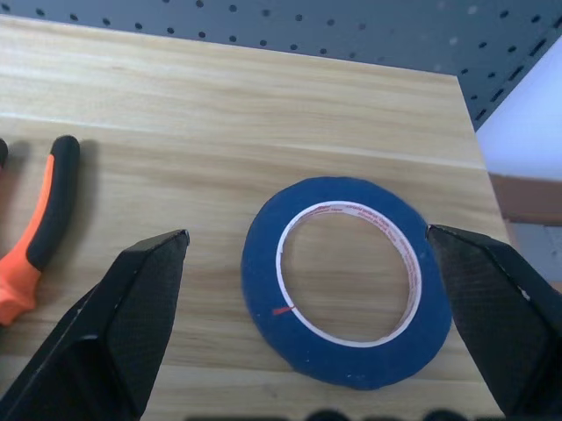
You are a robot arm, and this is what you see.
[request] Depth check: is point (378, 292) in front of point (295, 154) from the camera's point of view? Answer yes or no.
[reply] Yes.
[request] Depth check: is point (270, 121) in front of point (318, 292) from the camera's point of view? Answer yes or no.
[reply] No.
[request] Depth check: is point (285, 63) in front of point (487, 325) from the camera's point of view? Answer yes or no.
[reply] No.
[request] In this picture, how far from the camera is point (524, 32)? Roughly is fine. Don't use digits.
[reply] Twenty-eight centimetres.
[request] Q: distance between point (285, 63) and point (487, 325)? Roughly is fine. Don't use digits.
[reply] Twenty-four centimetres.
